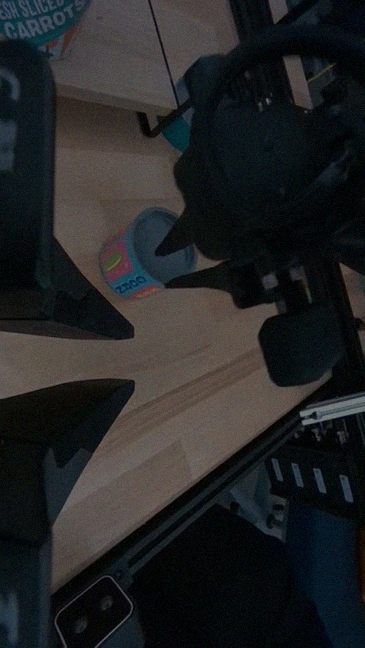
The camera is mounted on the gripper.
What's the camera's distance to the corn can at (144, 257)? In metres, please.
About 0.266m
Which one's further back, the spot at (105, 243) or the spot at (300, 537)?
The spot at (300, 537)
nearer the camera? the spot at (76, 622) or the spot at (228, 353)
The spot at (76, 622)
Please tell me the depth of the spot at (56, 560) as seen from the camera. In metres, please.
About 0.239m
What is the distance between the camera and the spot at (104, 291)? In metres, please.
About 0.287m
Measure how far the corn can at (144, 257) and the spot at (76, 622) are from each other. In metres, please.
About 0.255m
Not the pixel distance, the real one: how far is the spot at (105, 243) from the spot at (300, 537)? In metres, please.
About 0.985m
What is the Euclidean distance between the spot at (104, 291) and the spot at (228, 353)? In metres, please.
About 0.158m
